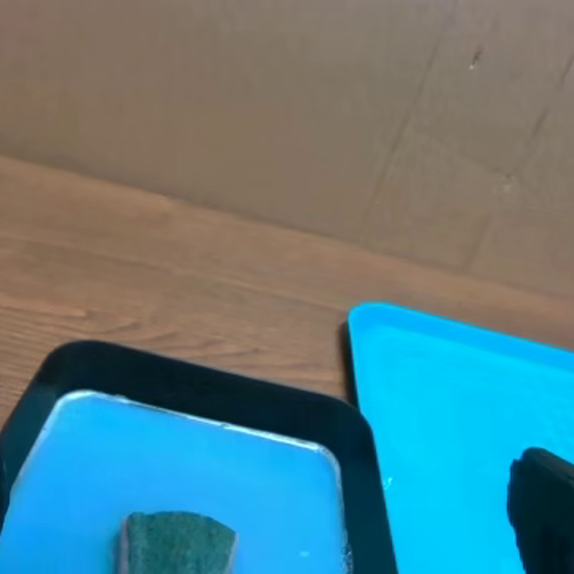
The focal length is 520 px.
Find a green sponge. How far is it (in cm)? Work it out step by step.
Pixel: (176, 544)
Edge pixels: (118, 542), (236, 542)
Size in the image = 236 - 118 = 118 px
True size ≈ 5.2 cm
Distance = focal length · true size / size in the image = 520 · 5.2 / 118 = 22.9 cm
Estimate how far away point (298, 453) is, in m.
0.32
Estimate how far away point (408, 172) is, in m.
0.60
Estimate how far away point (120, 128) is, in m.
0.58
